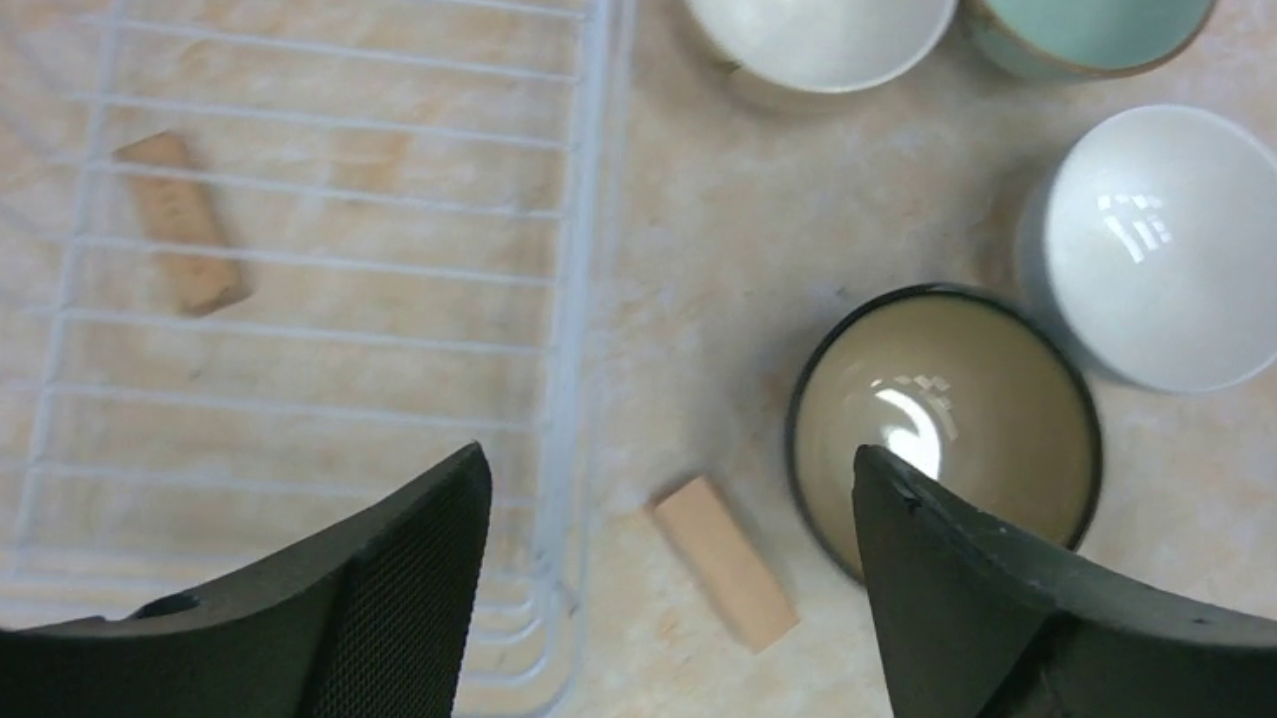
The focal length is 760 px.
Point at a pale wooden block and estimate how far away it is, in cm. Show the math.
Location: (739, 584)
Edges: (676, 491), (776, 638)
Size in the image = √((776 - 676)² + (638 - 491)²) = 178 px
True size ≈ 7.5 cm
Depth = focal length × true size / size in the image = 760 × 7.5 / 178 = 32.0 cm
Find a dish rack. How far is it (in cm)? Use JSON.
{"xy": [385, 84], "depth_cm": 34.1}
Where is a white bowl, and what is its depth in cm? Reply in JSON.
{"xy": [1166, 253], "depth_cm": 35.3}
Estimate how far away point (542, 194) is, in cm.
34.2
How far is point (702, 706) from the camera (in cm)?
32.4
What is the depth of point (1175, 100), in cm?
38.1
